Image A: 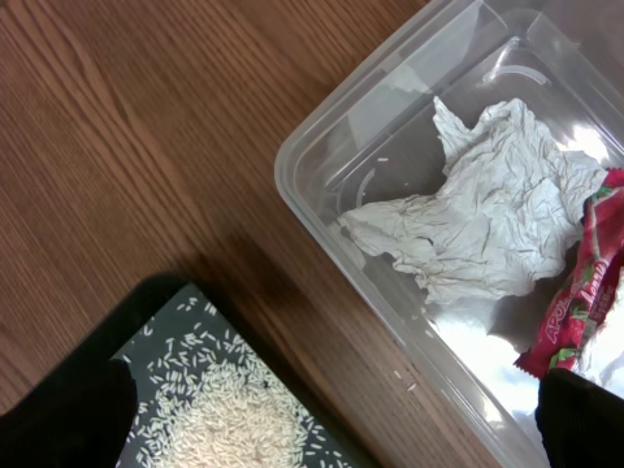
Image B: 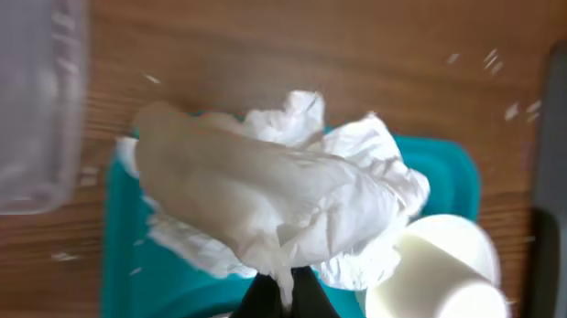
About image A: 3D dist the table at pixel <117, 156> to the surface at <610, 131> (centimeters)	33.1
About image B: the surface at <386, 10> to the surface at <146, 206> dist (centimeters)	25.6
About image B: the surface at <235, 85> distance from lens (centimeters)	23.3
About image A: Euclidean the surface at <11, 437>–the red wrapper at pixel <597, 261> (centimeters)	24.6
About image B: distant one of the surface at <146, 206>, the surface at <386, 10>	surface at <386, 10>
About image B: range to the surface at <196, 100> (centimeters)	22.7
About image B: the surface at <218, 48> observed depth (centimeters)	22.9
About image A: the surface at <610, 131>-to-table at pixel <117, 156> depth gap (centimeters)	4.9
